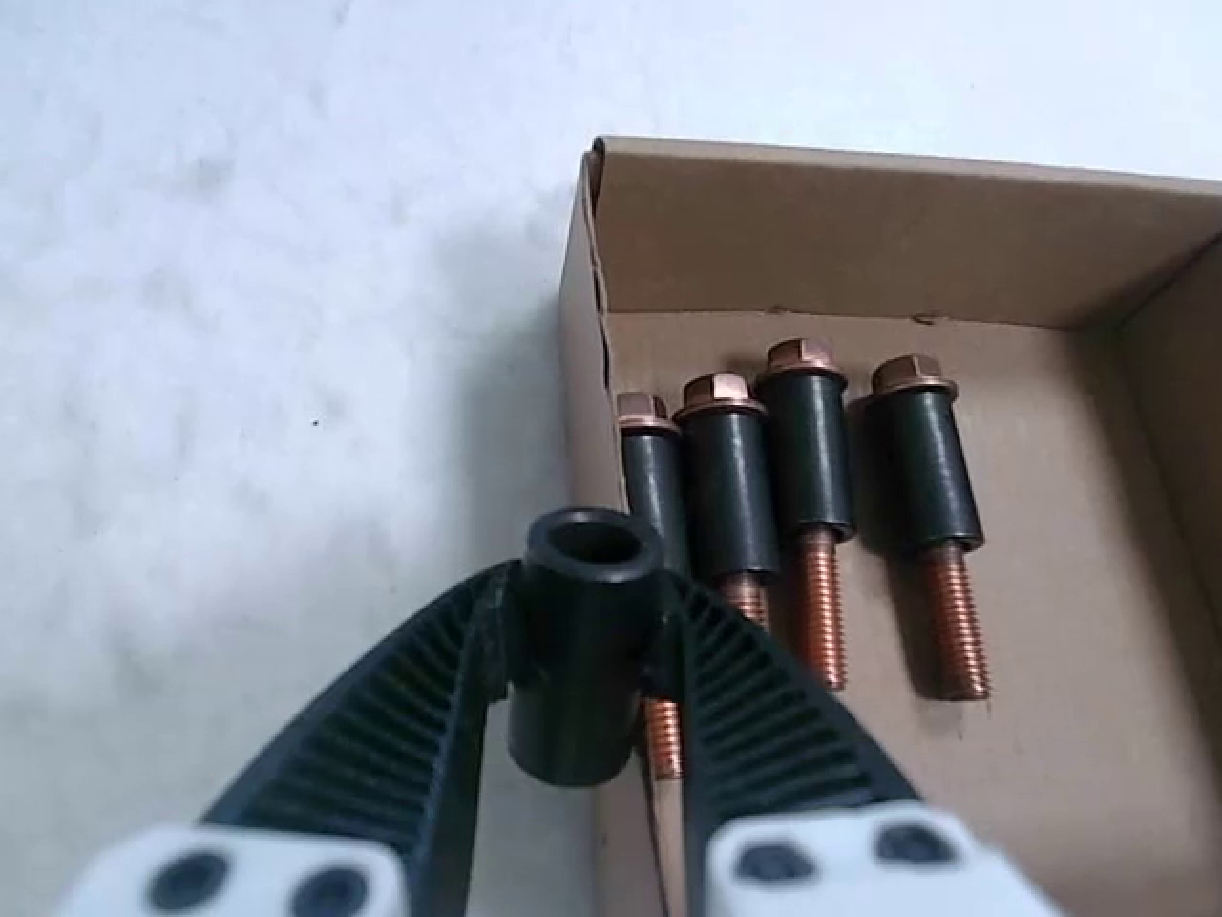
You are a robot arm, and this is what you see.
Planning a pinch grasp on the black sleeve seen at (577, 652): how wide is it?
Around 2.1 cm, I'd say.
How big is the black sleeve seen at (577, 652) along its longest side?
Looks like 4.2 cm.
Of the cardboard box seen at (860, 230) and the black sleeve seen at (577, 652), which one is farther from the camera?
The cardboard box sits farther back.
